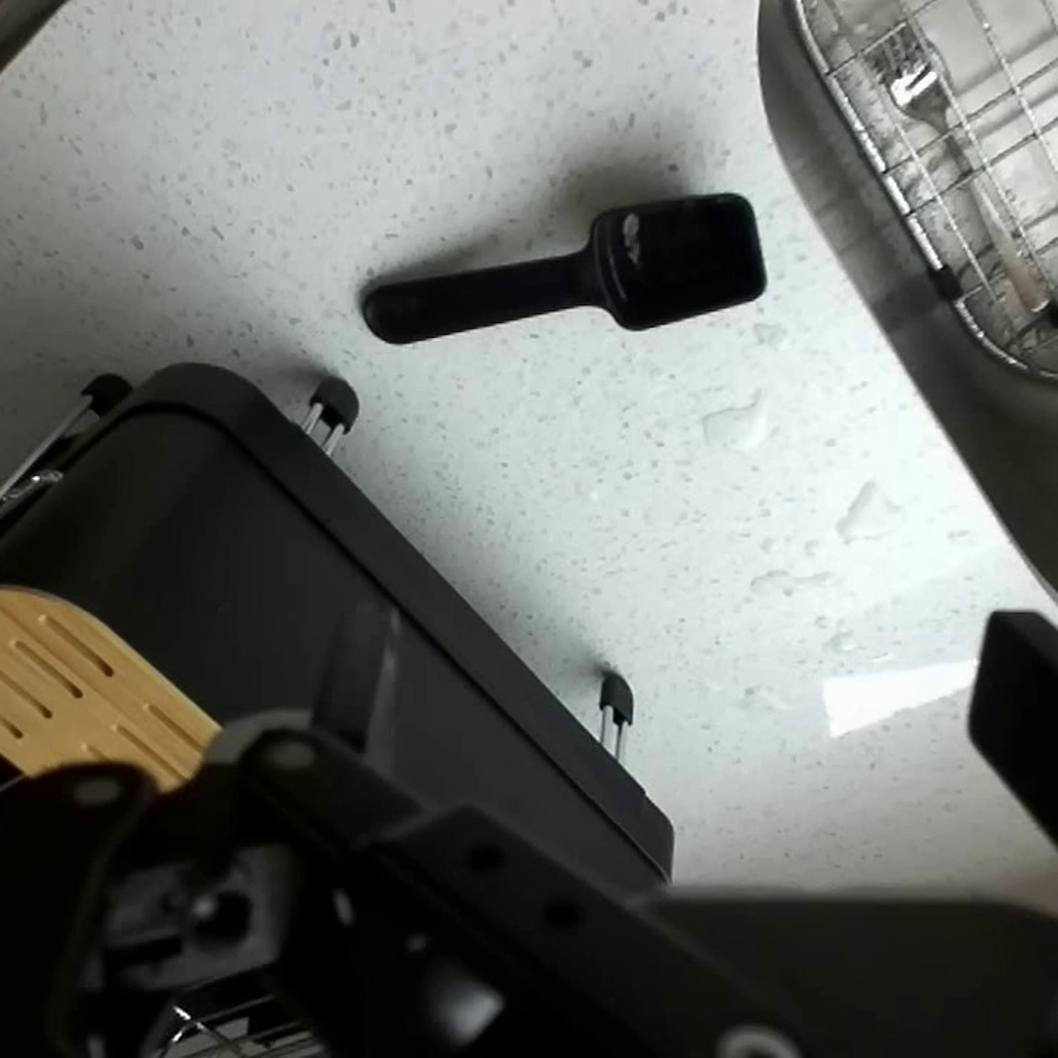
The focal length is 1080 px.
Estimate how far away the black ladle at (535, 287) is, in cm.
39.7
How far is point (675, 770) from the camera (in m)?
0.535
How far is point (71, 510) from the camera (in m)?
0.293
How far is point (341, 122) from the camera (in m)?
0.377
